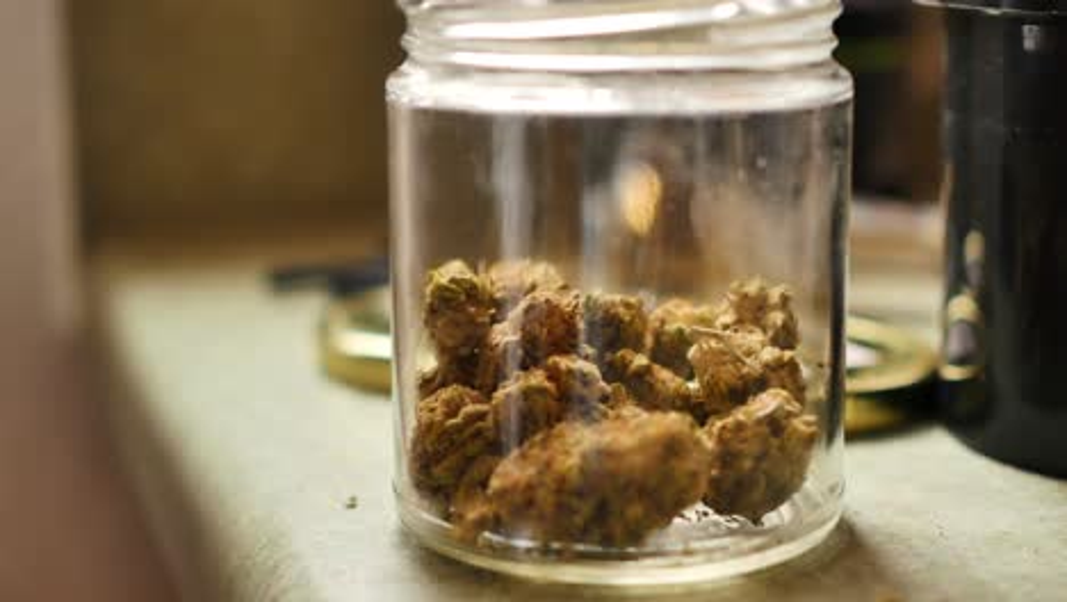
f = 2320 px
length of the pile of buds at (605, 407) - 0.062 metres
the pile of buds at (605, 407) observed depth - 0.362 metres
